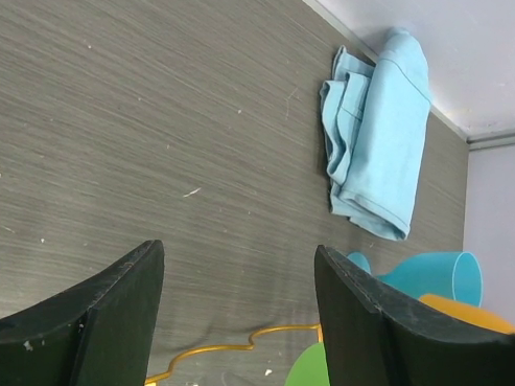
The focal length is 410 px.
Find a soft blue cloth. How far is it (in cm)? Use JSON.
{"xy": [376, 106], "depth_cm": 59.8}
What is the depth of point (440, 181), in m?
0.823
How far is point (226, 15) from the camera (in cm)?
49.8
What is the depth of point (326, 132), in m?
0.579
